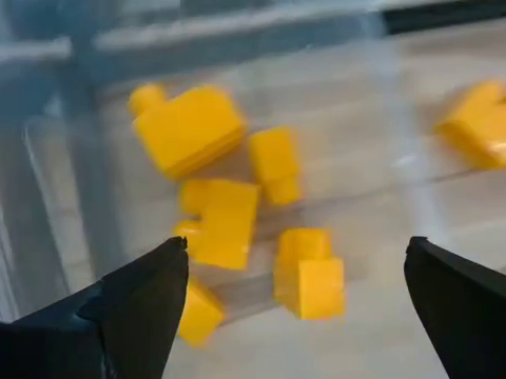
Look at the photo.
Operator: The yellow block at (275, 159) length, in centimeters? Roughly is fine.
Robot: 6 cm
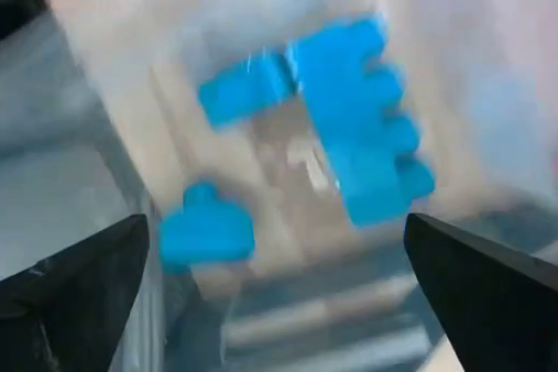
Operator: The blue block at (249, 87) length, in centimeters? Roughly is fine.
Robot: 6 cm
